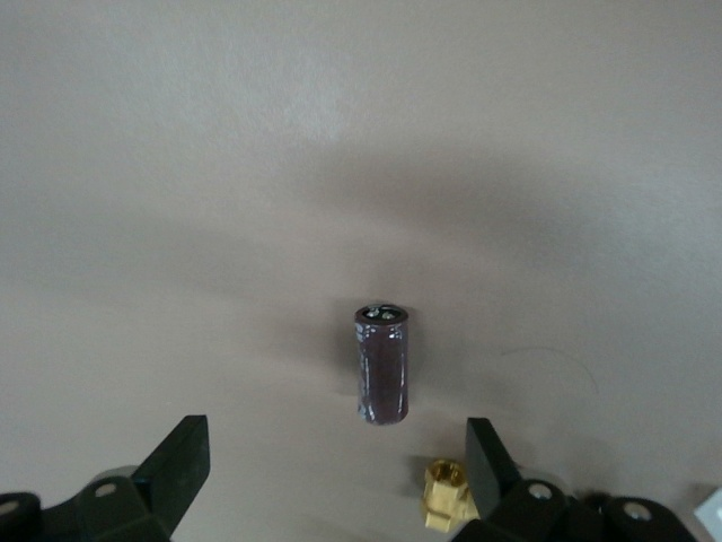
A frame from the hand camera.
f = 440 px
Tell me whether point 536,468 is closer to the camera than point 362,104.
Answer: No
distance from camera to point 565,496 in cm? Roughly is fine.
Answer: 10 cm
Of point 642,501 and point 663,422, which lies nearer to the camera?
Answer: Point 642,501
